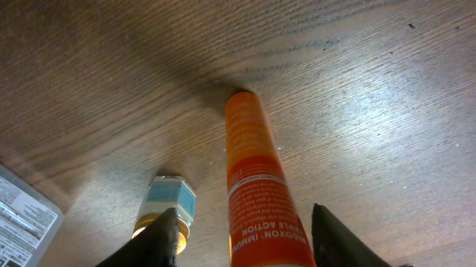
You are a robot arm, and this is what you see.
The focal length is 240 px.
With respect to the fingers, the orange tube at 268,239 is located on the right.
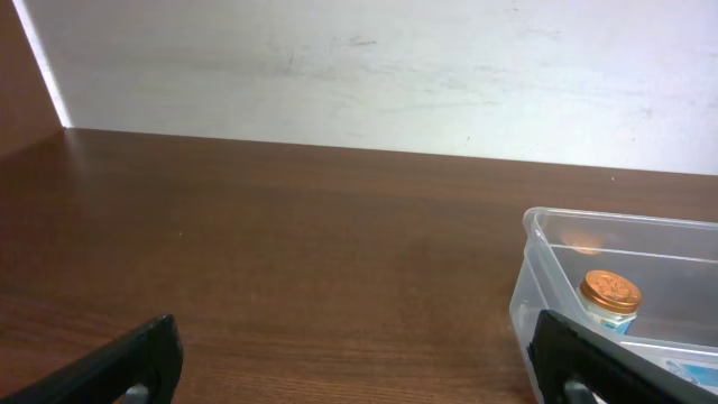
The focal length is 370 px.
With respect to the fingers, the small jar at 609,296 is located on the right.
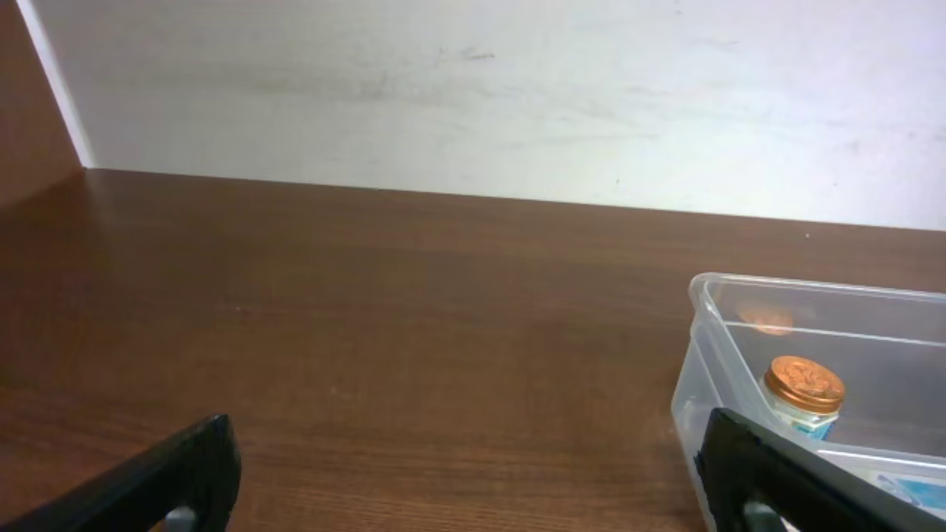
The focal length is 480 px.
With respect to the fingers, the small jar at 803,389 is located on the right.
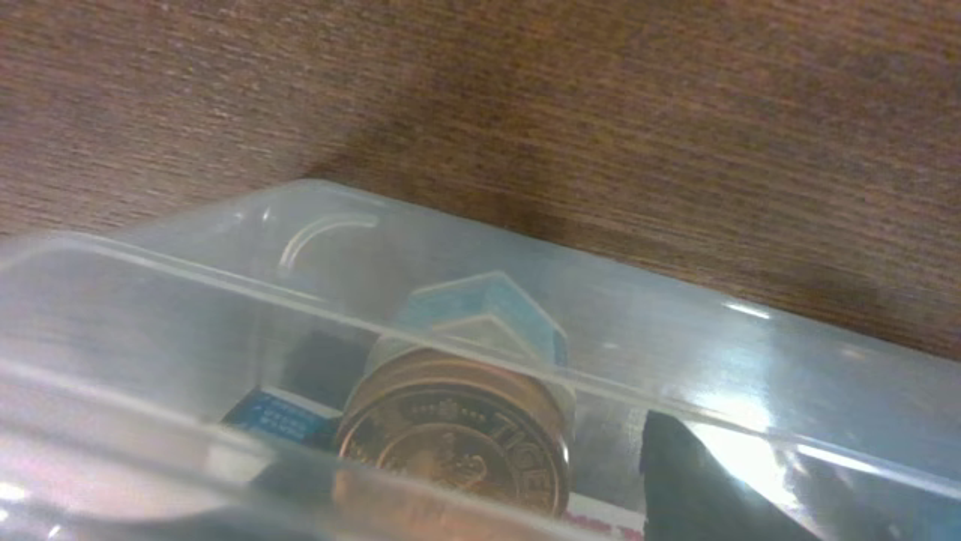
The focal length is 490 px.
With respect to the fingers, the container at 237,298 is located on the left.
